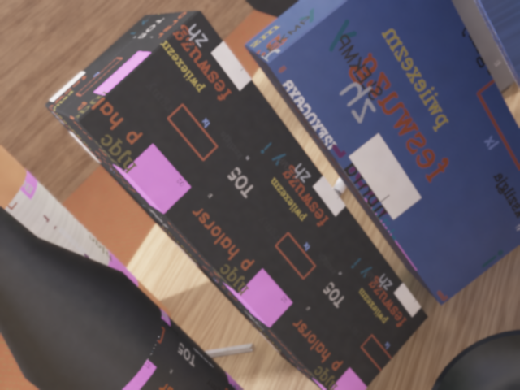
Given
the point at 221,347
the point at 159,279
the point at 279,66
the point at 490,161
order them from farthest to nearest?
1. the point at 159,279
2. the point at 221,347
3. the point at 490,161
4. the point at 279,66

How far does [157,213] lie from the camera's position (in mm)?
311

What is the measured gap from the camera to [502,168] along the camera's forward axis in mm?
349

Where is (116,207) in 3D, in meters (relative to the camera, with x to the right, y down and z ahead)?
(-0.711, 0.062, 3.407)

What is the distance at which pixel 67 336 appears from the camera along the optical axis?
27.2 centimetres

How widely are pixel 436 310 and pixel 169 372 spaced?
15.6 cm

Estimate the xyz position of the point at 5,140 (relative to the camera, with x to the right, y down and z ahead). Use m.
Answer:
(-1.387, -0.294, 3.743)

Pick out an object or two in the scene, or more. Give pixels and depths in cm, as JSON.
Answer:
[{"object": "box", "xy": [240, 197], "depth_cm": 30.5}]

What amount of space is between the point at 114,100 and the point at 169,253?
0.350m

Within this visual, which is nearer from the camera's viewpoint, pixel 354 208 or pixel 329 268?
pixel 329 268

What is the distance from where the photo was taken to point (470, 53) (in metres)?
0.319

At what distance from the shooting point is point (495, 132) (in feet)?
1.114

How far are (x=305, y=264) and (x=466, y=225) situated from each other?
0.092m

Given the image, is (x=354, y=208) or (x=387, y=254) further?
(x=354, y=208)

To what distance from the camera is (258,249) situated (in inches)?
12.38

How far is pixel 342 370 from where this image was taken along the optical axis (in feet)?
1.155

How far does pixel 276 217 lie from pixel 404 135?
0.239 ft

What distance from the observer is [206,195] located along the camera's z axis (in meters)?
0.297
